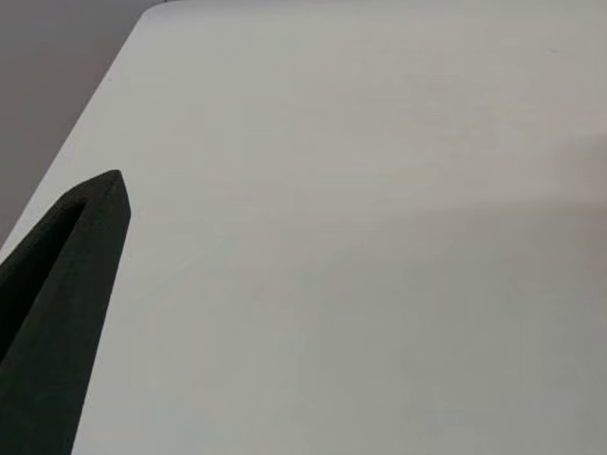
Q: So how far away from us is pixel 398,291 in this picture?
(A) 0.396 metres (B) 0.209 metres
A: A
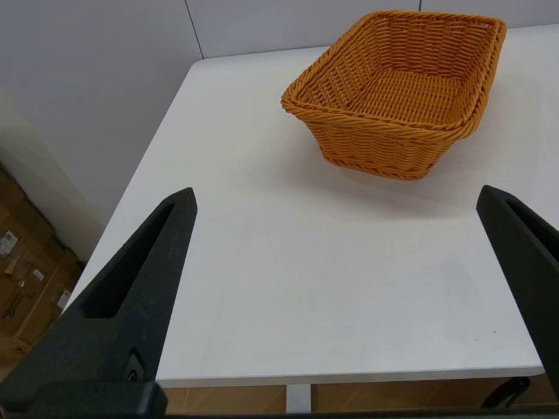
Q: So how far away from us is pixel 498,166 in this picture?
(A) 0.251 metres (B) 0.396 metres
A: B
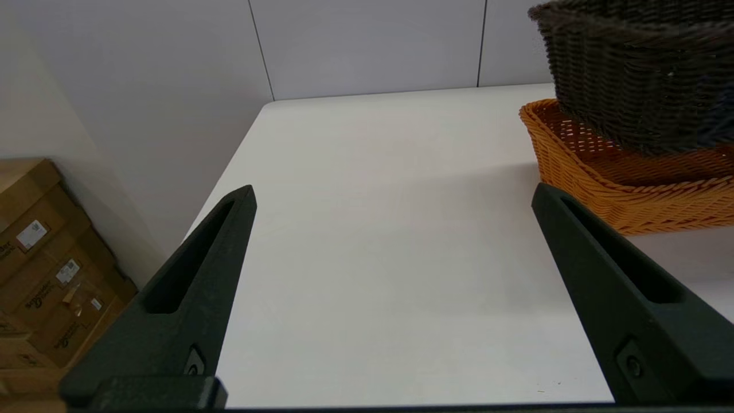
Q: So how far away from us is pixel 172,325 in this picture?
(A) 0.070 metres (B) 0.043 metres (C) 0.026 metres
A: A
